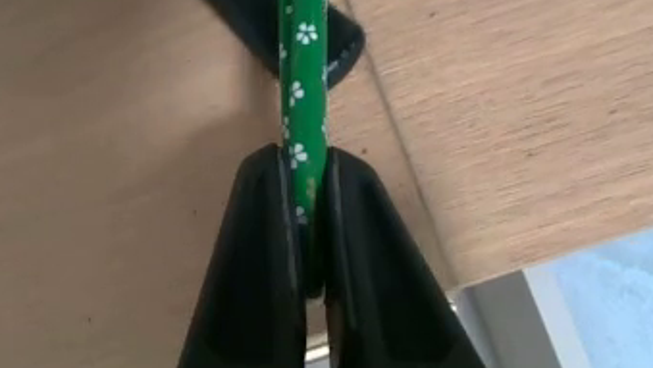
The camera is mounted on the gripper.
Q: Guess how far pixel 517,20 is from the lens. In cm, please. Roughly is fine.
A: ~18cm
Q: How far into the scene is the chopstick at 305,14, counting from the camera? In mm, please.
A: ~135mm
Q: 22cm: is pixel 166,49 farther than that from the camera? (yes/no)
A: no
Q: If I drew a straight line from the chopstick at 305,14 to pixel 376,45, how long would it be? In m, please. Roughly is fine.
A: ~0.04m
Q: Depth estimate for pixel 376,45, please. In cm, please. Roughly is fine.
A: ~17cm
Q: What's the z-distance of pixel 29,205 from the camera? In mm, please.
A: ~162mm
